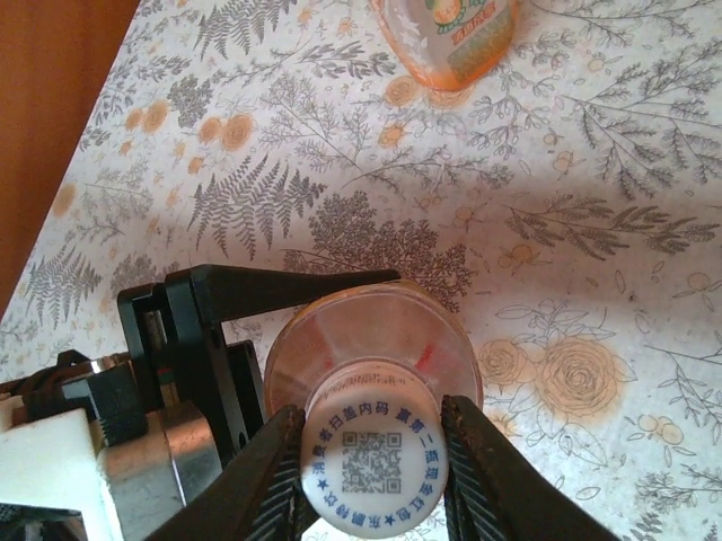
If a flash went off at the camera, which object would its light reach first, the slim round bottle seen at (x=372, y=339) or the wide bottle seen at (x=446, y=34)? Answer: The slim round bottle
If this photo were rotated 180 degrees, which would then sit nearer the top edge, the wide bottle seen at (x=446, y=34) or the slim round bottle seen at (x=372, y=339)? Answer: The slim round bottle
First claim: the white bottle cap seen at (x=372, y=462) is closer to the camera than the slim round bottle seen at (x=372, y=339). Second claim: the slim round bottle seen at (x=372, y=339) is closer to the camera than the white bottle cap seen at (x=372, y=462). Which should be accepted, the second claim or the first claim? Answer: The first claim
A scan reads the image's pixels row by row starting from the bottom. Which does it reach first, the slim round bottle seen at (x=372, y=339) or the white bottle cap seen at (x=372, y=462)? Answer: The white bottle cap
